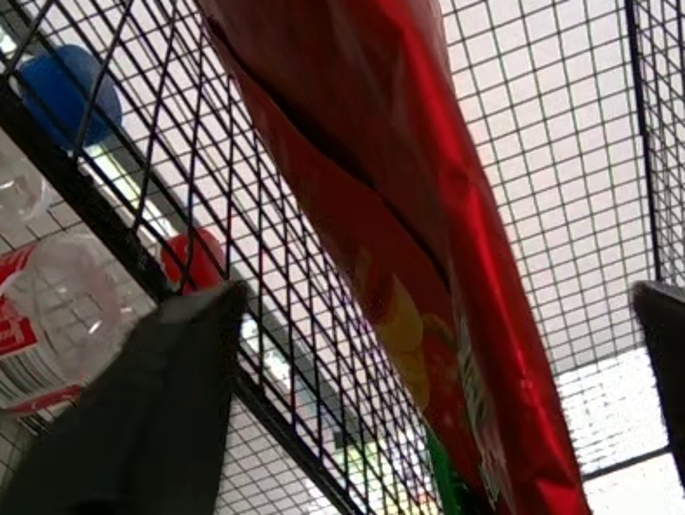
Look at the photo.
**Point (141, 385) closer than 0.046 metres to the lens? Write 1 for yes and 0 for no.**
0

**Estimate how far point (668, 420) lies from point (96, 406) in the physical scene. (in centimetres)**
About 7.6 centimetres.

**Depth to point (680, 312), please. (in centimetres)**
9.1 centimetres from the camera.

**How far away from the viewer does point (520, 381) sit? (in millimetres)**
Close to 76 millimetres.

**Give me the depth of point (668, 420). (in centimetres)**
The camera is 9.4 centimetres from point (668, 420).

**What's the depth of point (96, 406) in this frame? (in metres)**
Estimated at 0.073 metres.

